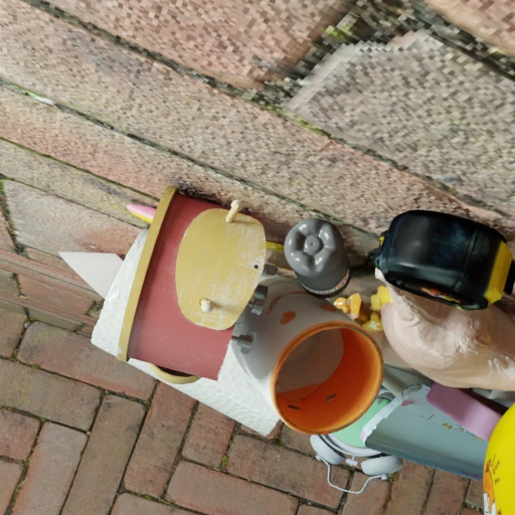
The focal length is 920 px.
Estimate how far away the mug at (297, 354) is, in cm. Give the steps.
Opposite edges: (240, 317), (369, 408)
Physical span ≈ 11.3 cm
Span in pixels = sqrt((369 - 240)^2 + (408 - 317)^2) = 158 px
Depth = focal length * physical span / span in pixels = 920 * 11.3 / 158 = 65.8 cm
